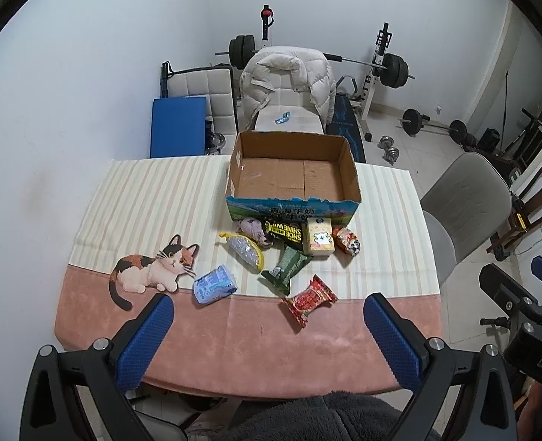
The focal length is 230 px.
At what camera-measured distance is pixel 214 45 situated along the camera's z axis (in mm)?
1607

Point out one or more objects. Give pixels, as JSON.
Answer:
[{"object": "red snack bag", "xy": [310, 299]}, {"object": "empty cardboard box", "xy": [293, 152]}]

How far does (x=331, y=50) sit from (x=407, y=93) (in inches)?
38.53

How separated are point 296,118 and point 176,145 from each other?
26.94 inches

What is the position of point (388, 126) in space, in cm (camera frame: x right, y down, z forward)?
(121.1, -98.3, 203.5)

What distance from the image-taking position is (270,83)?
1.226 m

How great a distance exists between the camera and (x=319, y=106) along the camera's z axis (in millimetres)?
1271

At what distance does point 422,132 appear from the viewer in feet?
6.790

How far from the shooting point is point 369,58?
5.387 ft

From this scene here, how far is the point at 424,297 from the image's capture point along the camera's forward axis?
0.437 metres

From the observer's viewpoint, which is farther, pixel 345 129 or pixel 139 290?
pixel 345 129

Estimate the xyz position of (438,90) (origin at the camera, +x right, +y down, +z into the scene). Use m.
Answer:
(1.846, -1.472, 1.756)

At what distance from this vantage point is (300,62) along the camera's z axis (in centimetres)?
111.3

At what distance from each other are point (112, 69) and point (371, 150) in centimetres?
190.5

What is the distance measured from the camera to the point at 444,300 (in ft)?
3.651

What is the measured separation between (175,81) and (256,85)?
1.623ft

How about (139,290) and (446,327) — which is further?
(446,327)
